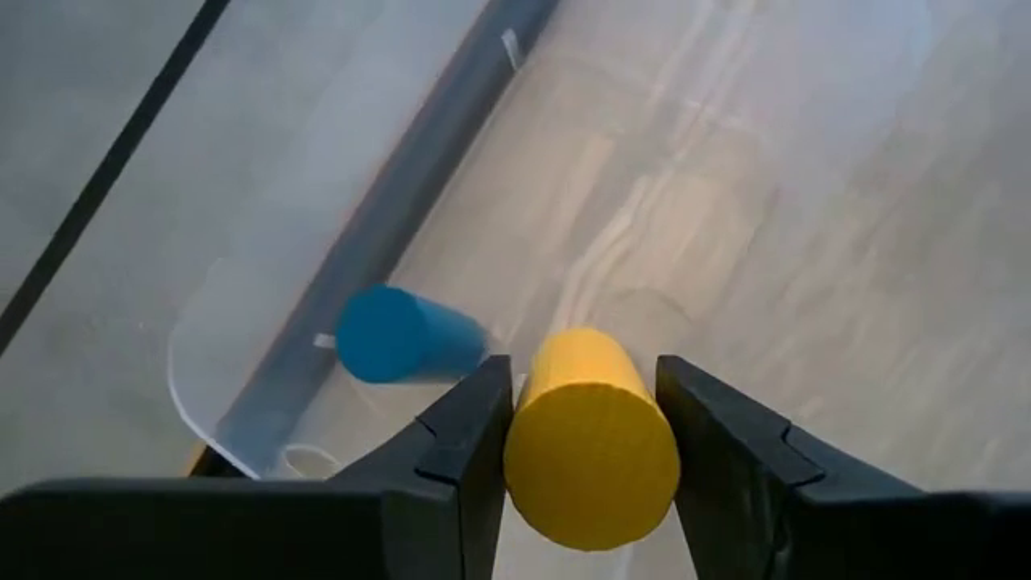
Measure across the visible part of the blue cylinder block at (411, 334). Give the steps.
Real size ≈ 2.7 cm
Endpoints: (411, 294), (411, 382)
Size in pixels = 382 - 294 = 88 px
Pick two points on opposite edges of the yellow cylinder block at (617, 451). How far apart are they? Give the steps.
Real size ≈ 2.7 cm
Endpoints: (513, 415), (678, 472)
Size in pixels = sqrt((678 - 513)^2 + (472 - 415)^2) = 175 px
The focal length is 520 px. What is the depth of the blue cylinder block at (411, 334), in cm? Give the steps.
Depth = focal length * real size / size in pixels = 520 * 2.7 / 88 = 16.0 cm
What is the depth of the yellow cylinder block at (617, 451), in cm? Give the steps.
Depth = focal length * real size / size in pixels = 520 * 2.7 / 175 = 8.0 cm
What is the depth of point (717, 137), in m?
0.21
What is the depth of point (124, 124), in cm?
135.9
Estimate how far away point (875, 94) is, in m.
0.21
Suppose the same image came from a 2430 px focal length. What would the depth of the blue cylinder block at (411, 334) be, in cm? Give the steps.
Depth = focal length * real size / size in pixels = 2430 * 2.7 / 88 = 74.6 cm
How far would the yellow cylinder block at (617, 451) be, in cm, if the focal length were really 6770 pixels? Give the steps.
Depth = focal length * real size / size in pixels = 6770 * 2.7 / 175 = 104.5 cm
